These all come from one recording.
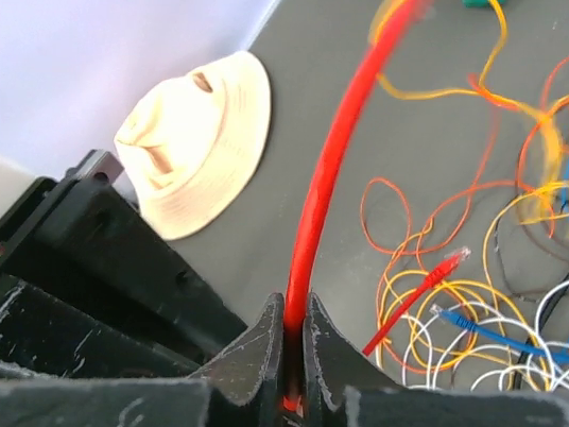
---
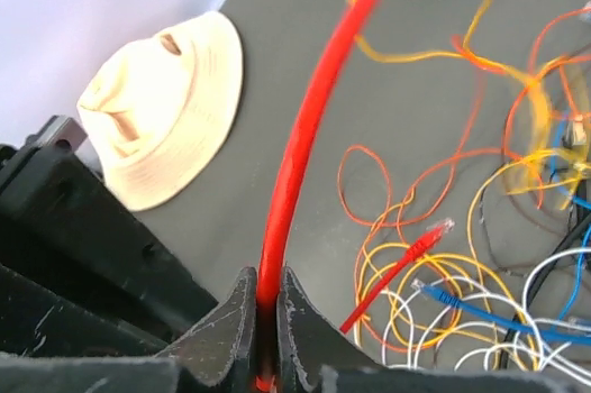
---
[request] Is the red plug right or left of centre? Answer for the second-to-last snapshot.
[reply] right
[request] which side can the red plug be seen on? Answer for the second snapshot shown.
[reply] right
